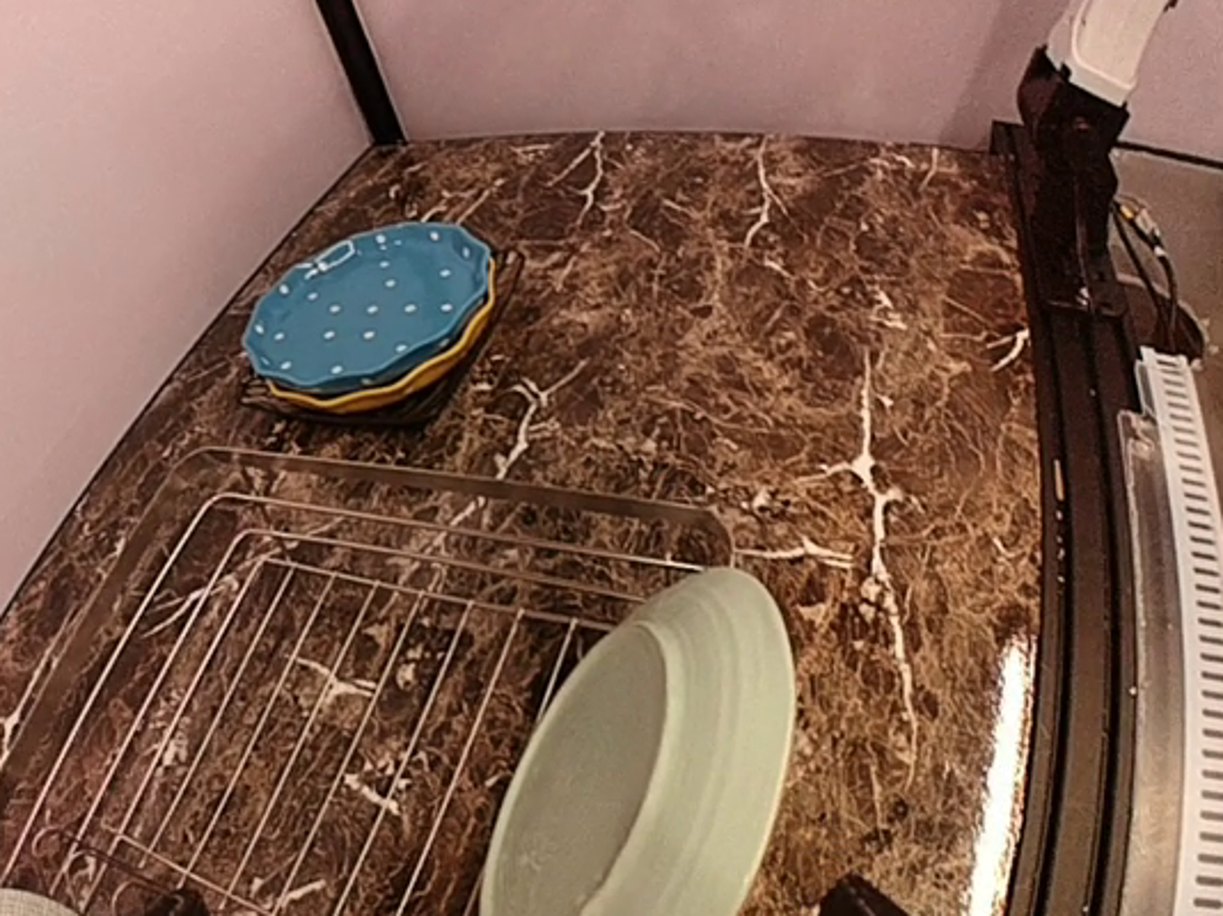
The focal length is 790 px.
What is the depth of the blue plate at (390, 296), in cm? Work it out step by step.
Physical size ≈ 19.3 cm
Edge pixels: (255, 369), (486, 248)
Apparent size = √((486 - 255)² + (369 - 248)²) = 261 px
Depth = focal length × physical size / apparent size = 790 × 19.3 / 261 = 58.4 cm
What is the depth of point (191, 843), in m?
0.397
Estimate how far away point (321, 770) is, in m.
0.407
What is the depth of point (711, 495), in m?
0.446
